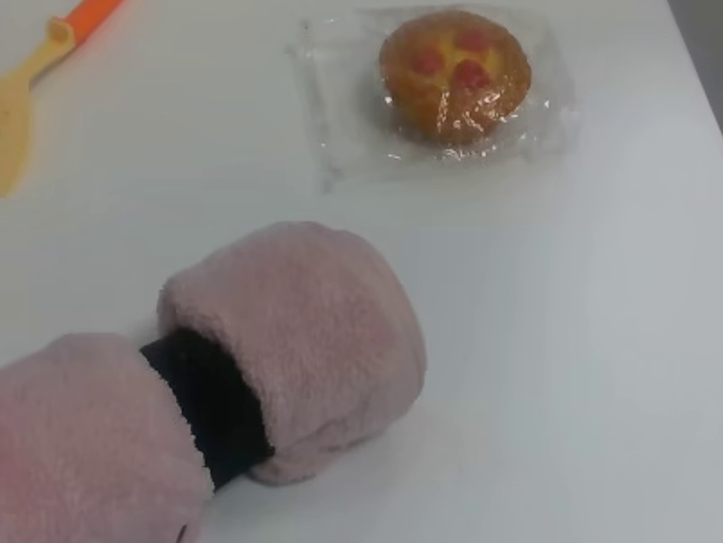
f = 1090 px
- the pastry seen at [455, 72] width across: 7 cm
